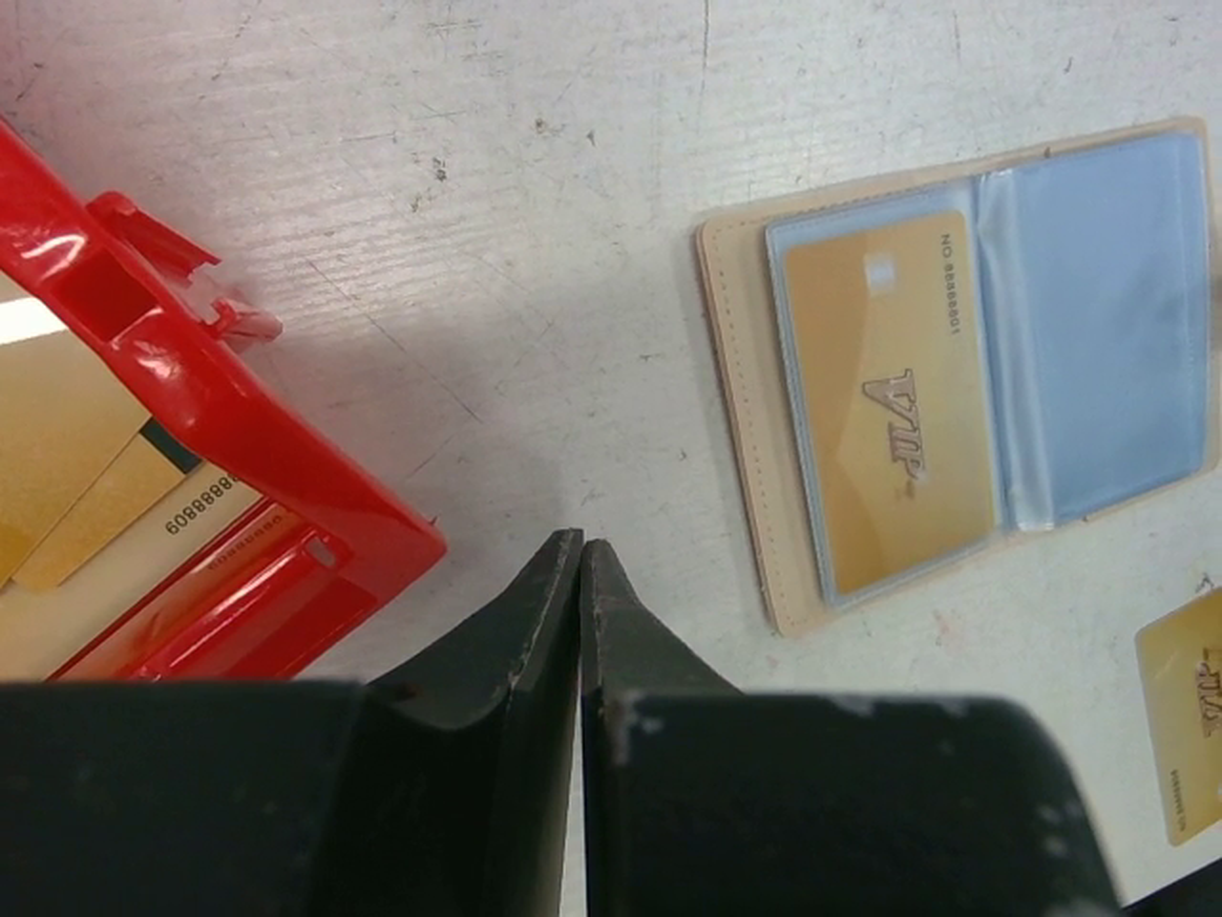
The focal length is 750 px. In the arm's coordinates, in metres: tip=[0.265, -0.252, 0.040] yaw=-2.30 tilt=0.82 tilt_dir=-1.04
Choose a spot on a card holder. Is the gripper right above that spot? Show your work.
Card holder: at (1079, 281)
Spot straight below the gripper: (553, 529)
Error right in the image ≈ 0.139 m
Error up in the image ≈ 0.062 m
Image right, in the arm's axes = (cos(yaw), sin(yaw)) = (cos(-2.30), sin(-2.30)) = (-0.666, -0.746)
Image up, in the arm's axes = (-sin(yaw), cos(yaw)) = (0.746, -0.666)
Move = error right × image right + error up × image up = 0.139 × (-0.666, -0.746) + 0.062 × (0.746, -0.666) = (-0.046, -0.145) m
Target = tip + move = (0.265, -0.252) + (-0.046, -0.145) = (0.219, -0.397) m
Distance to move = √((-0.046)² + (-0.145)²) = 0.152 m
Lined up (within 0.02 m)? 0.152 ≥ 0.02, so no
